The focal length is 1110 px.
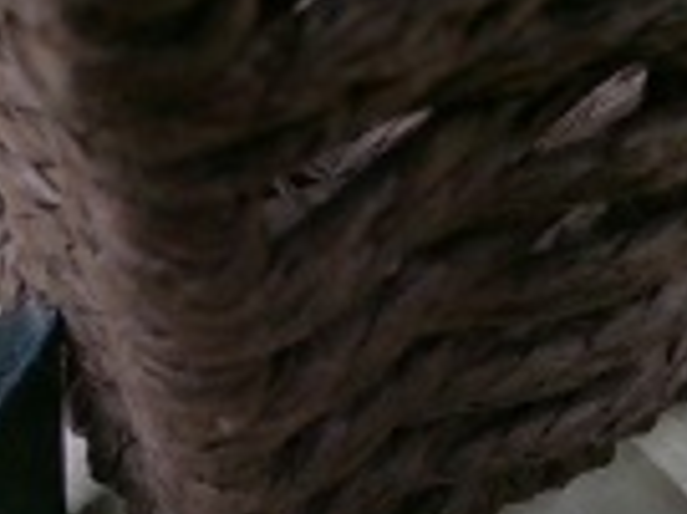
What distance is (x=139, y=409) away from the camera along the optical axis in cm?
5.9

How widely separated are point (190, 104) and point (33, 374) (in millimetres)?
42

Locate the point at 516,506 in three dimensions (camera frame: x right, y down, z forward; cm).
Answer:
(1.6, 2.3, 10.1)

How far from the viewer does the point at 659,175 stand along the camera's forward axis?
0.064m

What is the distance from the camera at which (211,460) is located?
5.7 cm

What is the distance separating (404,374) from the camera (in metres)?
0.065

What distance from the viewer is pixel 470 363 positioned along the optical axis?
7.1 cm

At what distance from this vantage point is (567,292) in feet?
0.229

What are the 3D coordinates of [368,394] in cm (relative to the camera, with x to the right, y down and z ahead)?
(0.1, 0.8, 6.4)

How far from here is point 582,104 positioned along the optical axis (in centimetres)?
5.9

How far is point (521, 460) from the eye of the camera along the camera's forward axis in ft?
0.282

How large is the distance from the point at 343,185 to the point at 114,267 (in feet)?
0.037

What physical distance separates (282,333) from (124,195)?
10mm

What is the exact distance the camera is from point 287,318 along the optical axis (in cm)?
5.1

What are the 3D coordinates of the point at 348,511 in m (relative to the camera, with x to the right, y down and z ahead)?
(0.000, 0.017, 0.074)
